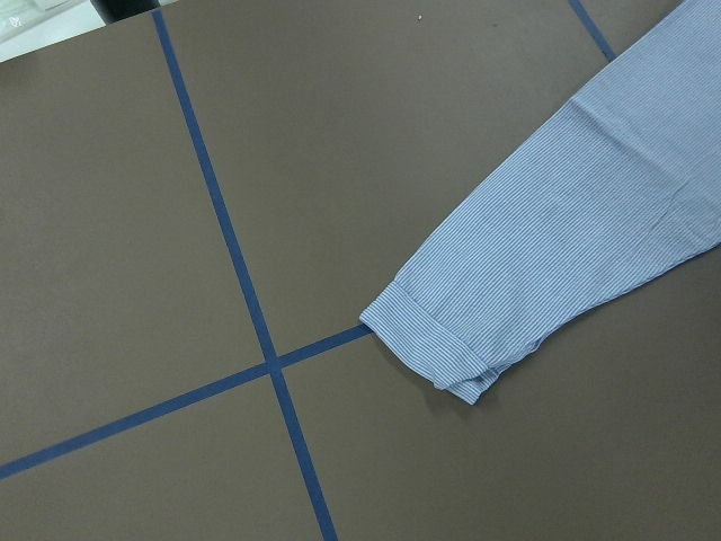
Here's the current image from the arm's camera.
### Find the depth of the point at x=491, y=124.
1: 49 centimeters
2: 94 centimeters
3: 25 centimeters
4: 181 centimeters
1

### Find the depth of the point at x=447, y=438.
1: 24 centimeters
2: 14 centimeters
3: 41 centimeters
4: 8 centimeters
3

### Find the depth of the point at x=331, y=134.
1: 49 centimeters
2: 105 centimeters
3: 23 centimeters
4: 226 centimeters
1

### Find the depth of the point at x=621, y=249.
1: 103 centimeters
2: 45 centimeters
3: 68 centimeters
2

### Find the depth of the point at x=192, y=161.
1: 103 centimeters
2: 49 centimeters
2

